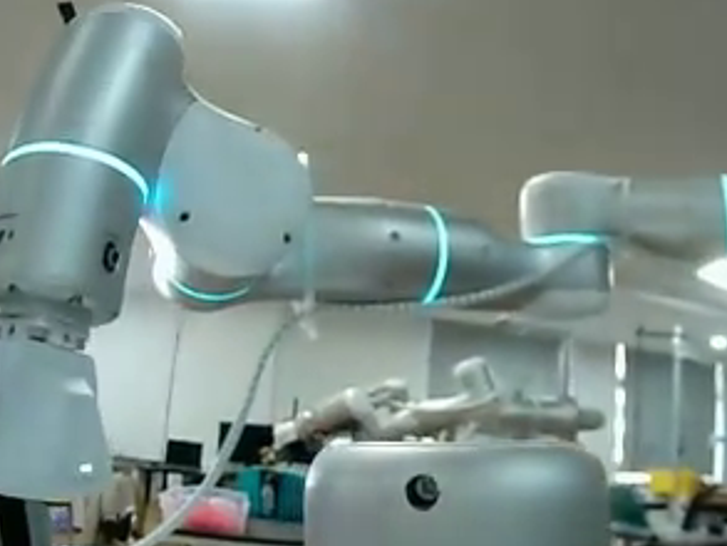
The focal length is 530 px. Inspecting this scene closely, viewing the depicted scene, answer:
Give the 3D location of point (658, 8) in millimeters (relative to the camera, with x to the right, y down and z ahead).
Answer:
(1055, -1118, 1653)

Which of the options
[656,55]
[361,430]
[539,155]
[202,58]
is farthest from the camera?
[539,155]

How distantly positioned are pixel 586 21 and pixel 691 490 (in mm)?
3828

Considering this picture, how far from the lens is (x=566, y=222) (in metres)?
0.515

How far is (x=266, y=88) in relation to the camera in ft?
8.276

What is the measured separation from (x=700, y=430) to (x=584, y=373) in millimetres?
1295

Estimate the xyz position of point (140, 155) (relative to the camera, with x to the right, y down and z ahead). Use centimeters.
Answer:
(-13.0, -7.3, 28.1)

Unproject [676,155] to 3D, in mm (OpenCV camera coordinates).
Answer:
(1636, -729, 2466)

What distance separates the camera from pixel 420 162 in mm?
3039

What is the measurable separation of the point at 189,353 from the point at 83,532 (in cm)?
194.3

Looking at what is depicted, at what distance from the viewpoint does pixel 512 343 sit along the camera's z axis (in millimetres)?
4917

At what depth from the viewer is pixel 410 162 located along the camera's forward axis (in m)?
3.056

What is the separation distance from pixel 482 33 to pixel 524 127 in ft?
2.288

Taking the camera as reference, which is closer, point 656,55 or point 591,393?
point 656,55

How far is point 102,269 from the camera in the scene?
259mm

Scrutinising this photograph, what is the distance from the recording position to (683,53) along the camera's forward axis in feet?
5.984

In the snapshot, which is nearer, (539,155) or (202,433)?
(539,155)

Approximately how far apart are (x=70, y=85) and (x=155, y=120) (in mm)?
59

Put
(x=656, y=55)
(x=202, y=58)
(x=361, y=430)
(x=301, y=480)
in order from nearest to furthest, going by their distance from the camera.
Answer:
(x=361, y=430), (x=301, y=480), (x=656, y=55), (x=202, y=58)

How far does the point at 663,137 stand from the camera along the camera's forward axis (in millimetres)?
2378

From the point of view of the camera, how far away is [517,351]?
4.890 meters

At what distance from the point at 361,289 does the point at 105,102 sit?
266 millimetres

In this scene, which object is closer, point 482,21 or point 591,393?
point 482,21
